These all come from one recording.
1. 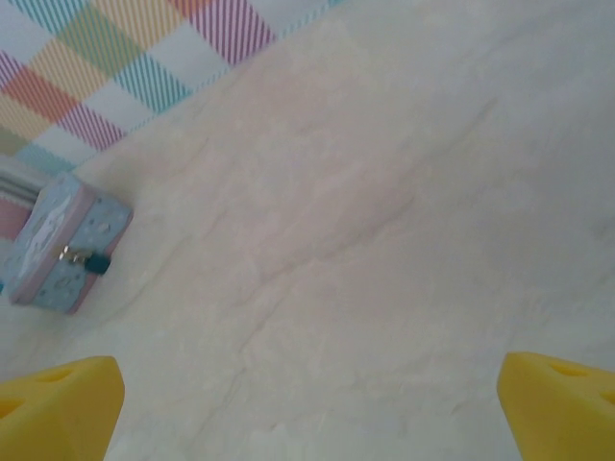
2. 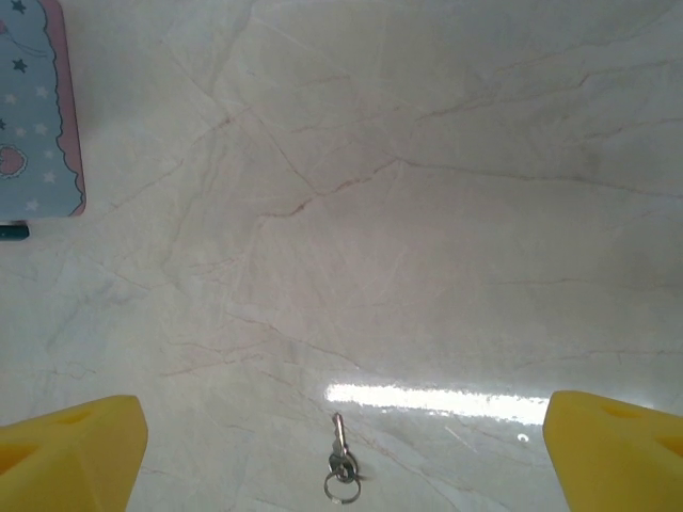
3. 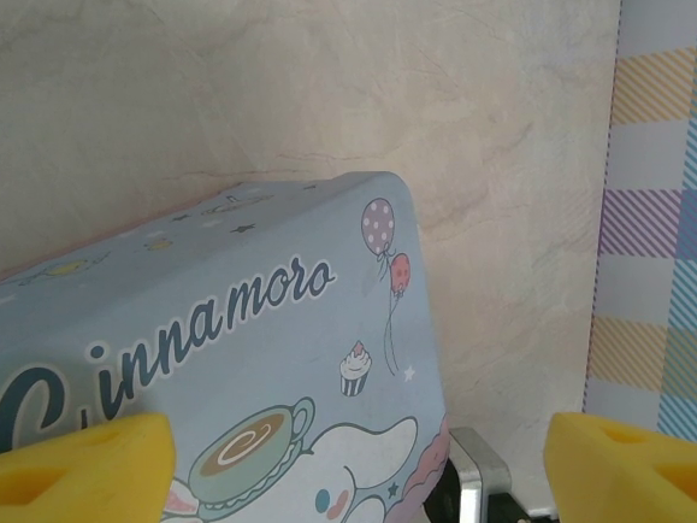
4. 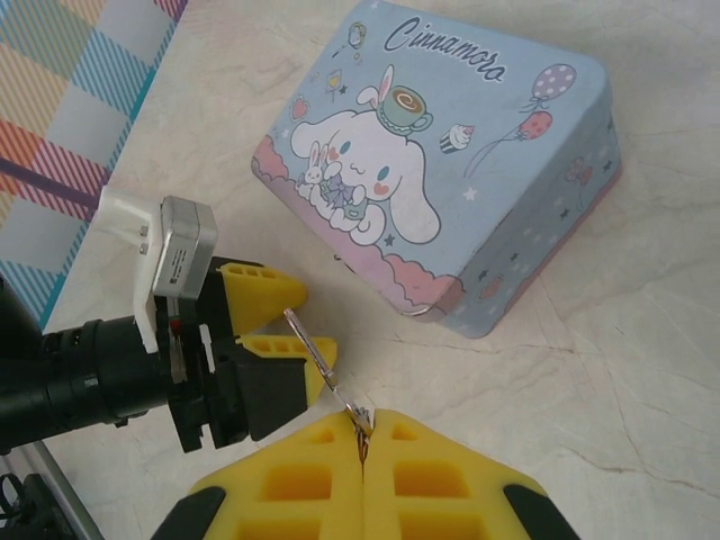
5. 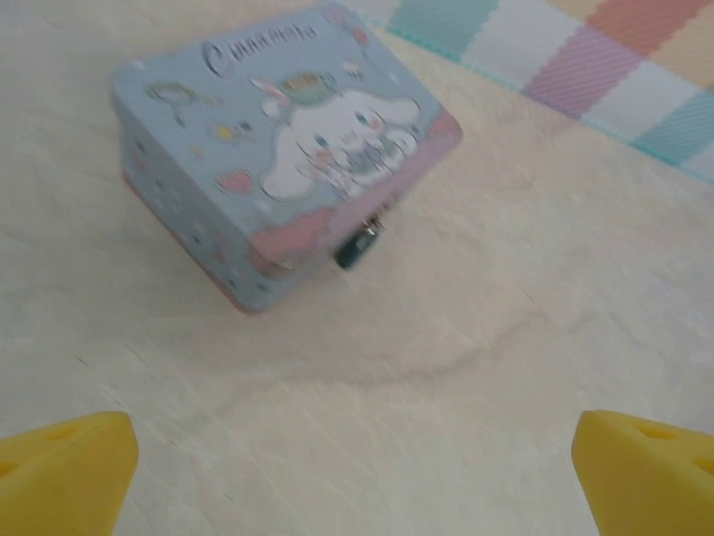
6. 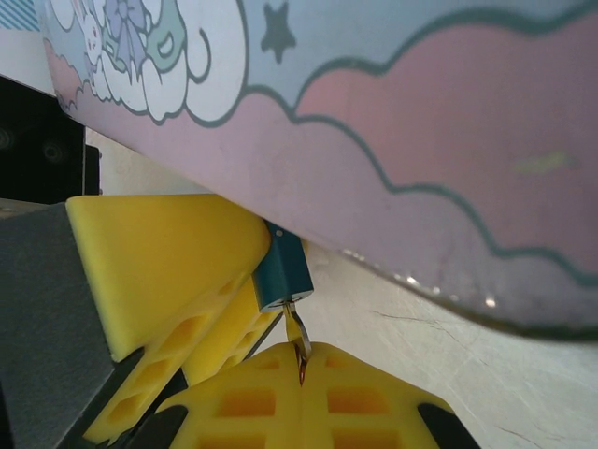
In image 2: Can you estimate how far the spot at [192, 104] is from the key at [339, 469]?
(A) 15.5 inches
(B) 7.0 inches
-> (B)
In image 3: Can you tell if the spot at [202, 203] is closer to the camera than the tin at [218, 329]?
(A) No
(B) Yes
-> (A)
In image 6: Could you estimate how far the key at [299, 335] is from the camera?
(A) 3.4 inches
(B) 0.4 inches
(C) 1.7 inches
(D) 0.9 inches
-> (A)
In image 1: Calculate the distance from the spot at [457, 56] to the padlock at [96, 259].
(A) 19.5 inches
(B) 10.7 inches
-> (A)
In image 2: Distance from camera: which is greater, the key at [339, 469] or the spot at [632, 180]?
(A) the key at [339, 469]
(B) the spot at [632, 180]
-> (A)
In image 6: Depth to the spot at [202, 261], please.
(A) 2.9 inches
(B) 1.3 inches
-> (A)
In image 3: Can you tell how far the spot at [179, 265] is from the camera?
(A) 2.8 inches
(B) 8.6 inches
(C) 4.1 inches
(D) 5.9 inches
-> (C)
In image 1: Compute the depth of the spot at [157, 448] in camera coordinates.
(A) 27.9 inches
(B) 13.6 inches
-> (B)
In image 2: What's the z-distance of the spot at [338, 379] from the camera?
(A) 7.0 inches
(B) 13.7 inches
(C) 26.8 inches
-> (A)
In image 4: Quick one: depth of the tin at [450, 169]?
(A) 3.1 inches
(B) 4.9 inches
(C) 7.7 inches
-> (C)
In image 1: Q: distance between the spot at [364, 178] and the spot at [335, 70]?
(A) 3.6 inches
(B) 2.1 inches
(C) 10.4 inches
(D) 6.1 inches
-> (D)
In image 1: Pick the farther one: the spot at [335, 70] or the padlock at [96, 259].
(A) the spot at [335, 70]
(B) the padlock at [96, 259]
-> (B)
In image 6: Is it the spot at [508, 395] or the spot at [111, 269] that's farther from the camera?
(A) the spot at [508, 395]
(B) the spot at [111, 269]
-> (A)
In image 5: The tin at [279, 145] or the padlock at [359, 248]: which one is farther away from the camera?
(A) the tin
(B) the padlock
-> (B)
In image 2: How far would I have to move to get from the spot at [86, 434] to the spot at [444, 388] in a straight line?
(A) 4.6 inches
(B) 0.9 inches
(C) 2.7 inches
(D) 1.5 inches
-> (A)
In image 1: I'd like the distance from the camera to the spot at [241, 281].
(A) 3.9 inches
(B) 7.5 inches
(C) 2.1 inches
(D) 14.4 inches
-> (D)
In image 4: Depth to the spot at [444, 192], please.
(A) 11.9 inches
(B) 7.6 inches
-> (B)
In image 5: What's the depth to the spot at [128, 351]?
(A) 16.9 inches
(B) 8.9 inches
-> (B)
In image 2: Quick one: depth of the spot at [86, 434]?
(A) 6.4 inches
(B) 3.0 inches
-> (B)
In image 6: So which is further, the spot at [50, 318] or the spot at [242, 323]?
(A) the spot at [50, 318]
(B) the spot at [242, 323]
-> (B)
